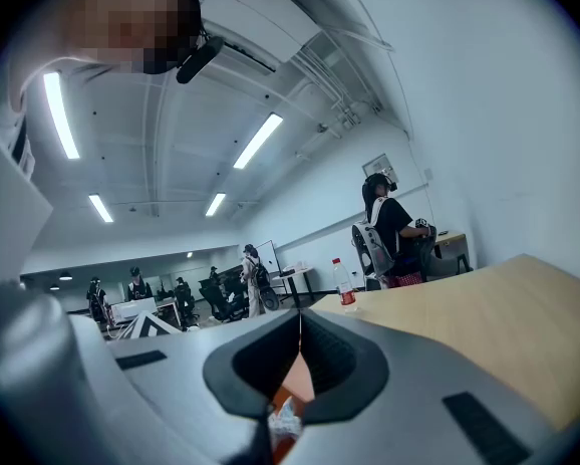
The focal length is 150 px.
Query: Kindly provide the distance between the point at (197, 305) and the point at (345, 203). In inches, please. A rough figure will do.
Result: 238 in
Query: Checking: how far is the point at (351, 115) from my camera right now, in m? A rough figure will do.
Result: 2.16 m
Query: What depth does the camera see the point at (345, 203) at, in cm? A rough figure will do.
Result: 277 cm
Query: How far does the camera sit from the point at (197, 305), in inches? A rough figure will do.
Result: 194 in
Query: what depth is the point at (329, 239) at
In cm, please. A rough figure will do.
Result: 315 cm
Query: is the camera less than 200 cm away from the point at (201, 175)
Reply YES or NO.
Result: NO
